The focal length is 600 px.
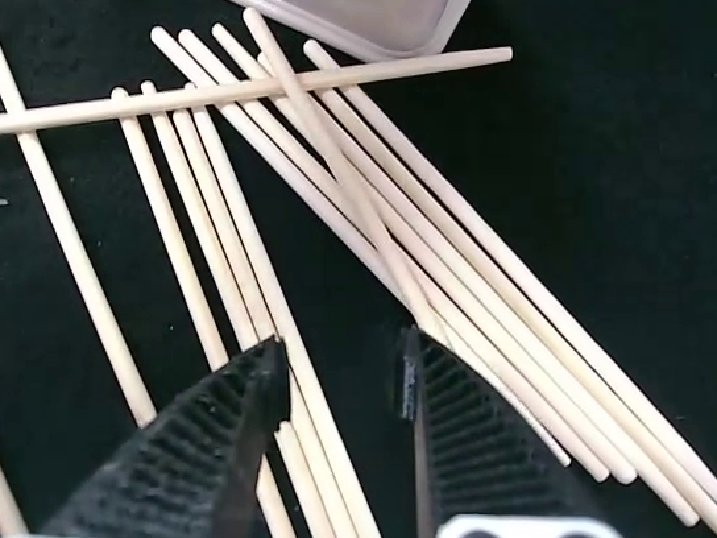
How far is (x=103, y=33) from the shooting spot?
0.20 metres

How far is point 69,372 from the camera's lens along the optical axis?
0.555 ft

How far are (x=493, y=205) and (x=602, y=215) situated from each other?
3.5cm

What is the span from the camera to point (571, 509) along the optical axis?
0.09 metres

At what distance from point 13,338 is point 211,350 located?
0.189 ft

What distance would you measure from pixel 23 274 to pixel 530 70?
7.03 inches

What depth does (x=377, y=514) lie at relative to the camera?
6.42 inches

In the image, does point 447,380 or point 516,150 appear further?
point 516,150

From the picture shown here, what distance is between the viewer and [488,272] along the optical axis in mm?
185

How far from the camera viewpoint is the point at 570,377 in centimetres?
17.6

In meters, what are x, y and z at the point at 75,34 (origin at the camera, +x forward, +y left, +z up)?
(0.203, 0.097, 0.080)

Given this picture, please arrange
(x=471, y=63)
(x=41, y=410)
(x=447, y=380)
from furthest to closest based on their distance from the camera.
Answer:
(x=471, y=63) > (x=41, y=410) > (x=447, y=380)

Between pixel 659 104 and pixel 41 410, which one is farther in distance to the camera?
pixel 659 104

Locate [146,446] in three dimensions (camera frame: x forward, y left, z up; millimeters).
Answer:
(95, 34, -29)

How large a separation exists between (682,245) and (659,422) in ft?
0.19

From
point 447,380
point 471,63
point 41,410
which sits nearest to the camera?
point 447,380

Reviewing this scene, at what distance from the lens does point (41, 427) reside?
16.4 centimetres

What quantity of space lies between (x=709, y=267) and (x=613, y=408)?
58mm

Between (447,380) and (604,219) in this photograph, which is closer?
(447,380)

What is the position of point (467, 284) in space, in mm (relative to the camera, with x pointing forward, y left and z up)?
(183, -33, -5)

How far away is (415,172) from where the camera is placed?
7.66 inches

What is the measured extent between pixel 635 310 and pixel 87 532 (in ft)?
0.54

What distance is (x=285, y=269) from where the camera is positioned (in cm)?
18.3
